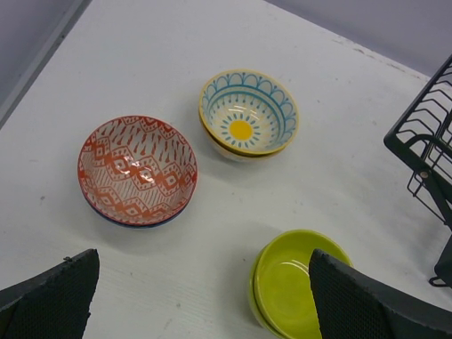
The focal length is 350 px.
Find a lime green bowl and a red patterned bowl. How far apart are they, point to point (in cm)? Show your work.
Lime green bowl: pixel (281, 280), depth ≈ 38.3 cm
Red patterned bowl: pixel (137, 168), depth ≈ 39.6 cm
Difference across the image ≈ 20.5 cm
Depth difference = 39.6 − 38.3 = 1.3 cm
Straight-line distance = √(difference across the image² + depth difference²) = √(20.5² + 1.3²) = 20.5 cm
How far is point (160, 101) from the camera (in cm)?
47.0
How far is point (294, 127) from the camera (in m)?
0.421
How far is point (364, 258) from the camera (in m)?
0.459
